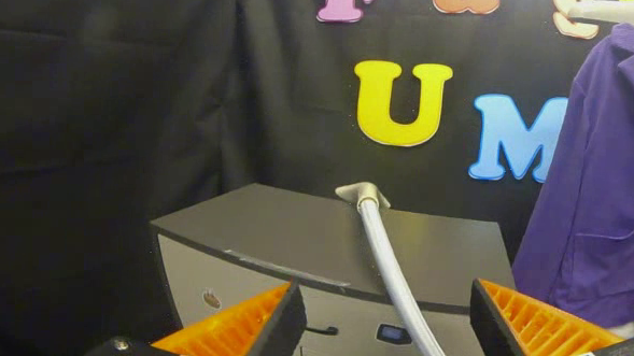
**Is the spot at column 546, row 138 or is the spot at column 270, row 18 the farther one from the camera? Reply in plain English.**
The spot at column 270, row 18 is more distant.

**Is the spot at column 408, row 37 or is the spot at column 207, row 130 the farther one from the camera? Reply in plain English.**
The spot at column 207, row 130 is more distant.

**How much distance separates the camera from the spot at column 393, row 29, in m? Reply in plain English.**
I'd say 1.039 m.

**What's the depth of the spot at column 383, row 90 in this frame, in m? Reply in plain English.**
Approximately 1.076 m.

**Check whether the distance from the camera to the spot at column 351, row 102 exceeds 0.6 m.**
yep

